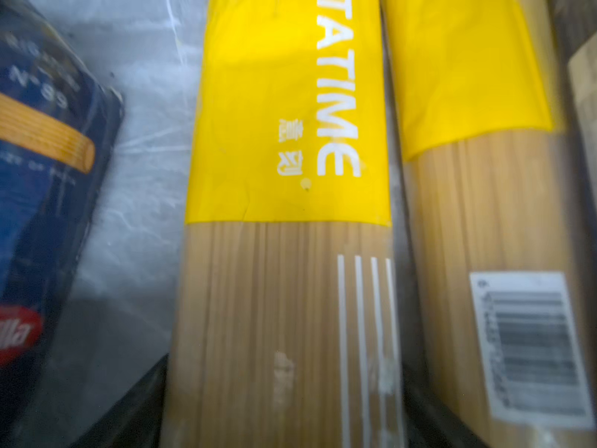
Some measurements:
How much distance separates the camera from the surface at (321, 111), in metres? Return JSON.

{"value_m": 0.08}

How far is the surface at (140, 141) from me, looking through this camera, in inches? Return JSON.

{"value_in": 4}

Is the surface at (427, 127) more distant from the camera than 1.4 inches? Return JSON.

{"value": true}

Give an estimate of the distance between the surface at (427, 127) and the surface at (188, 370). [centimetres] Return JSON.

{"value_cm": 10}

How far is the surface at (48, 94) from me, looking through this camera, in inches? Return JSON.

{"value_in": 3}

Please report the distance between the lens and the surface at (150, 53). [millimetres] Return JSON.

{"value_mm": 114}

